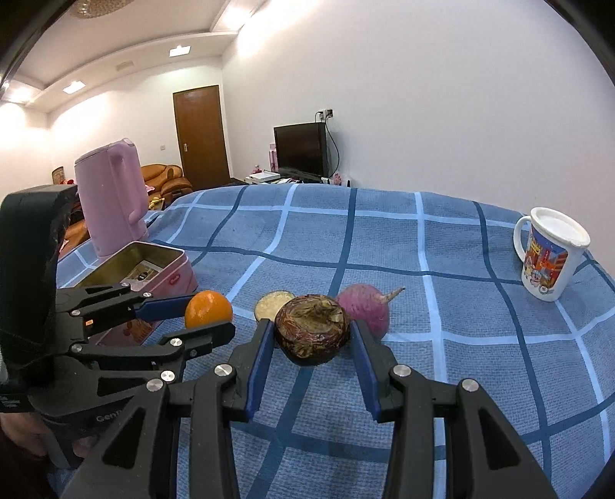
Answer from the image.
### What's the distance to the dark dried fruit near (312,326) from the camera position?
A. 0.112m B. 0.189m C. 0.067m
A.

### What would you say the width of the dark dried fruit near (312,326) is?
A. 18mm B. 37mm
B.

